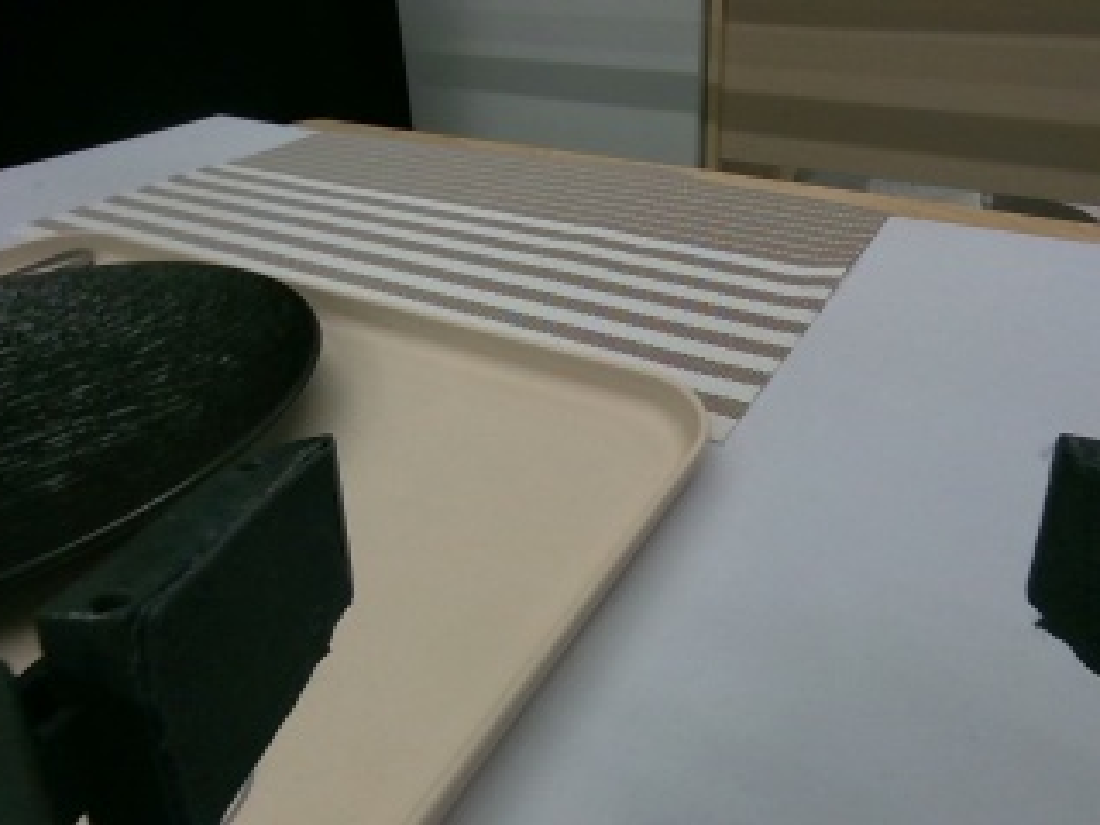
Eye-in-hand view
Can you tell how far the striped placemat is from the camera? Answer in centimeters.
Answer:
34.6 cm
